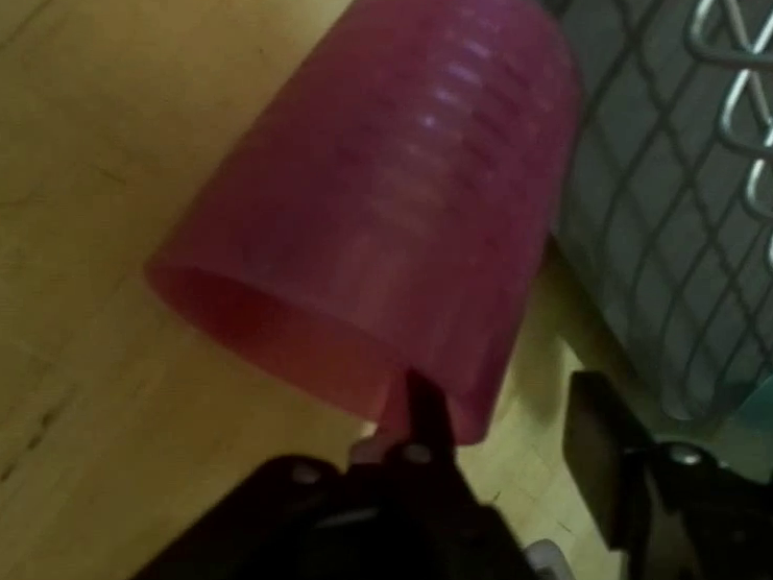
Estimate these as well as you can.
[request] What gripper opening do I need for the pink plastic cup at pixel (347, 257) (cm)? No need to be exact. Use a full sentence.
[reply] Side to side, the width of the pink plastic cup at pixel (347, 257) is about 6 centimeters.
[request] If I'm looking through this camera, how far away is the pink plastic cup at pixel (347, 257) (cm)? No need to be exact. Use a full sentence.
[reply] The pink plastic cup at pixel (347, 257) is at a depth of 13 centimeters.
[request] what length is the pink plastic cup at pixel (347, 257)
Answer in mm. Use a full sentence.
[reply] The physical length of the pink plastic cup at pixel (347, 257) comes to roughly 97 millimeters.
